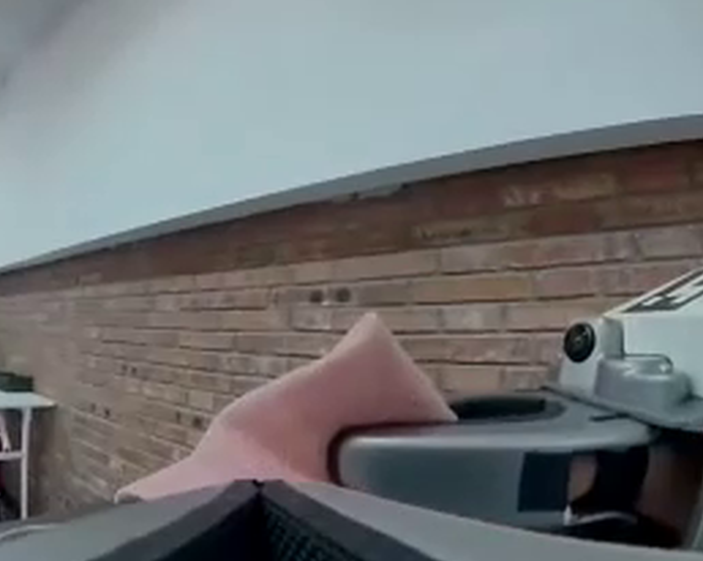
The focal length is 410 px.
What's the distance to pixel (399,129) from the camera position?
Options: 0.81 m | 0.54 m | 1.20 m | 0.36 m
0.81 m
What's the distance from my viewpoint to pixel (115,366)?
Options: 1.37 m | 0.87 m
1.37 m
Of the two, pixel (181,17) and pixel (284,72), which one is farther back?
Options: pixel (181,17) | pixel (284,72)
pixel (181,17)
